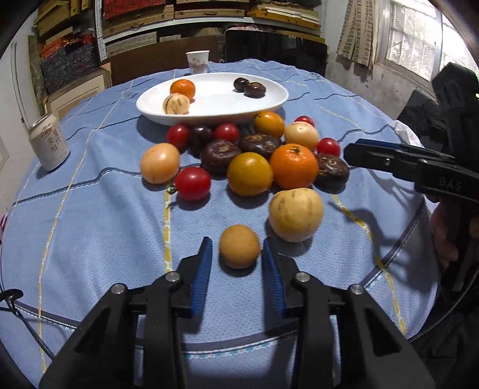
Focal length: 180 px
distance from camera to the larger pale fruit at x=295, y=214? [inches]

4.3

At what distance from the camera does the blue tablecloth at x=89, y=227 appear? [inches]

5.1

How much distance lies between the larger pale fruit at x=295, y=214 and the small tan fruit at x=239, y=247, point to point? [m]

0.039

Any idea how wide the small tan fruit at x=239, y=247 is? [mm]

26

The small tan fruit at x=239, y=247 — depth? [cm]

10.7

